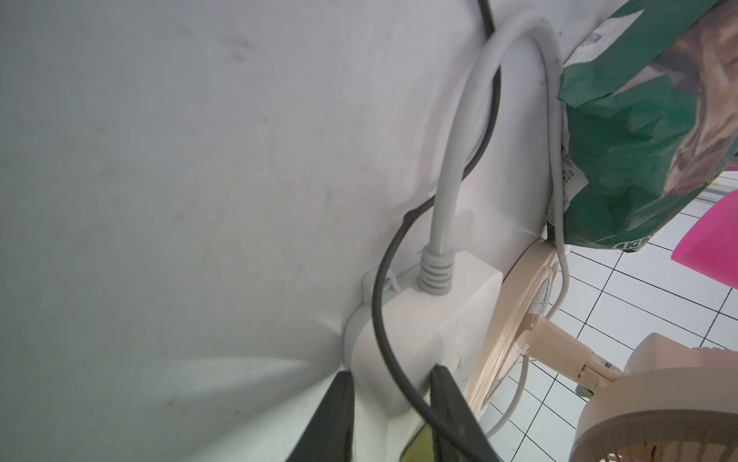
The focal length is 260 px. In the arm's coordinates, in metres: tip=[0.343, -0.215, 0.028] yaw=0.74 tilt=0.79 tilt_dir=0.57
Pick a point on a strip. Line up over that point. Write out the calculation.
Strip: pixel (420, 319)
Spot straight below the gripper: (374, 376)
Offset right in the image: about 0.014 m
Offset up in the image: about 0.025 m
Image right, in the arm's axes = (cos(yaw), sin(yaw)) = (cos(0.74), sin(0.74)) = (0.738, 0.674)
Image up, in the arm's axes = (-sin(yaw), cos(yaw)) = (-0.674, 0.738)
Move = offset right * image right + offset up * image up = 0.014 * (0.738, 0.674) + 0.025 * (-0.674, 0.738) = (-0.007, 0.028) m
Target = tip + move = (0.343, -0.215) + (-0.007, 0.028) = (0.336, -0.187) m
Distance to move = sqrt((-0.007)^2 + 0.028^2) = 0.029 m
Lined up before moving (within 0.02 m)? 0.029 >= 0.02, so no
